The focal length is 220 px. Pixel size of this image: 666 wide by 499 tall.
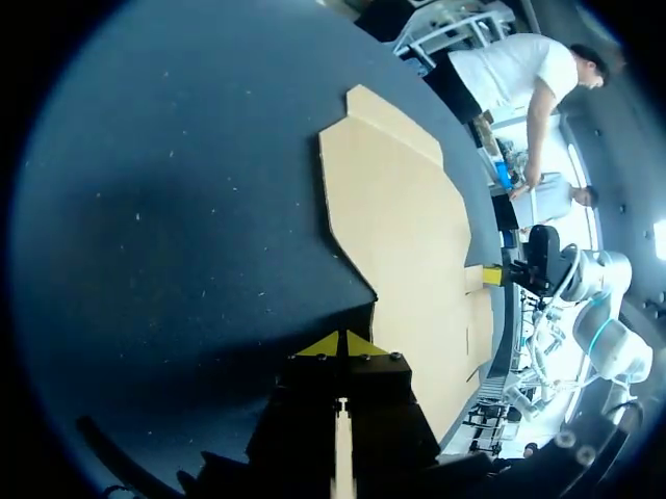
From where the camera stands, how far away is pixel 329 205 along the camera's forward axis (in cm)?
12.2

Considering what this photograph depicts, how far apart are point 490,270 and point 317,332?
1.007 feet

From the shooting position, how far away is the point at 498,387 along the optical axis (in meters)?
1.24

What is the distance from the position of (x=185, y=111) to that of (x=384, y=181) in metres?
0.15

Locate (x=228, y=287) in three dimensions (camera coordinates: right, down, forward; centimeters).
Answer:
(-4.7, 1.3, 8.2)

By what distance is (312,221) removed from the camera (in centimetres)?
11.5

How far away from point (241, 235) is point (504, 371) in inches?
55.27

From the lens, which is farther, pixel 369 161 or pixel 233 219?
pixel 369 161

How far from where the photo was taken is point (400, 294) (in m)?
0.16

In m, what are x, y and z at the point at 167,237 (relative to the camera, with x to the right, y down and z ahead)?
(-0.069, -0.008, 0.066)

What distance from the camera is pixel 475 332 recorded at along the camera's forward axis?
11.25 inches

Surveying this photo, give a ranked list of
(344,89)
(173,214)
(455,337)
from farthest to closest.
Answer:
1. (455,337)
2. (344,89)
3. (173,214)

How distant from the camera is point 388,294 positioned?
5.90 inches

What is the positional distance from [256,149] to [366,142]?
3.72 inches

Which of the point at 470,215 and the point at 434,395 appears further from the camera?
the point at 470,215

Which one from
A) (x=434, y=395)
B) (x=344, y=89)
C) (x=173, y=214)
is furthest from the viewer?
(x=434, y=395)

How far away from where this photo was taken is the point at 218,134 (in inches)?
3.26

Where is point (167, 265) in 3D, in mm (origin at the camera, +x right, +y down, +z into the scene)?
(-68, 3, 65)

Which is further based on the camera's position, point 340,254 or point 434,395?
point 434,395

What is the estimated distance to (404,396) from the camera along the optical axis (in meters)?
0.07

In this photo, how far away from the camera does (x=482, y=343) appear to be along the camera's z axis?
298 millimetres

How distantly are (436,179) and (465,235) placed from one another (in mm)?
103

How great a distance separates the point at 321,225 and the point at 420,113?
284 mm
